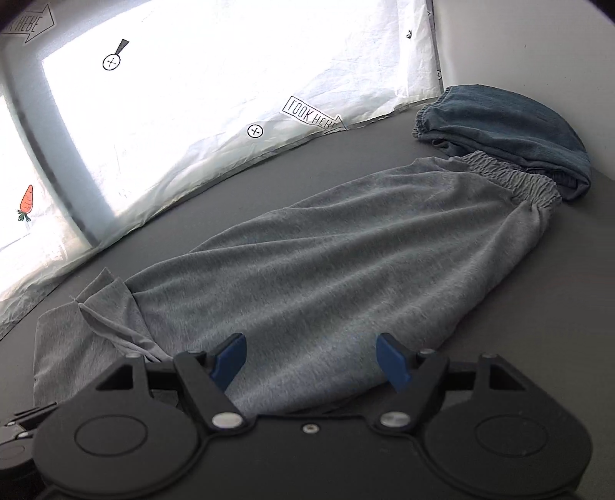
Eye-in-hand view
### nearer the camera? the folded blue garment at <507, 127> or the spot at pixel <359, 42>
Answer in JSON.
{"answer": "folded blue garment at <507, 127>"}

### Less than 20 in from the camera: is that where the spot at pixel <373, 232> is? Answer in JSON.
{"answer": true}

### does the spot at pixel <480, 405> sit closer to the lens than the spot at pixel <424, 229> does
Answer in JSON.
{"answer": true}

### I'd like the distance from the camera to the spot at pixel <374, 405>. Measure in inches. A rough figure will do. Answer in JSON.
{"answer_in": 7}

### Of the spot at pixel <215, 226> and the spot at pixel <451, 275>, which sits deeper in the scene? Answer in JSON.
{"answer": "spot at pixel <215, 226>"}

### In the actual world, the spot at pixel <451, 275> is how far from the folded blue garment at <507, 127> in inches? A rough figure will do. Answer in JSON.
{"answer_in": 14}

